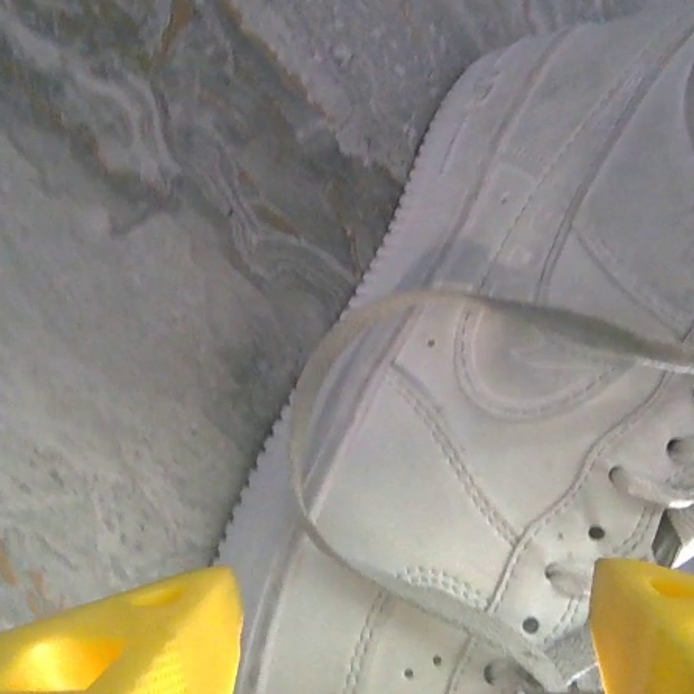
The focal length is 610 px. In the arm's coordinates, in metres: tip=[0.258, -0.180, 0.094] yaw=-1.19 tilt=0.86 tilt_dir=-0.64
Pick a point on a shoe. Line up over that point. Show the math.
Shoe: pixel (576, 343)
Where the gripper would land: (182, 497)
Error right in the image: about 0.056 m
Error up in the image: about 0.038 m
Image right, in the arm's axes = (cos(yaw), sin(yaw)) = (cos(-1.19), sin(-1.19)) = (0.372, -0.928)
Image up, in the arm's axes = (-sin(yaw), cos(yaw)) = (0.928, 0.372)
Move = error right * image right + error up * image up = 0.056 * (0.372, -0.928) + 0.038 * (0.928, 0.372) = (0.056, -0.038) m
New position = tip + move = (0.258, -0.180) + (0.056, -0.038) = (0.314, -0.218) m
Distance to move = sqrt(0.056^2 + (-0.038)^2) = 0.068 m
Already lined up (within 0.02 m)? 0.068 >= 0.02, so no
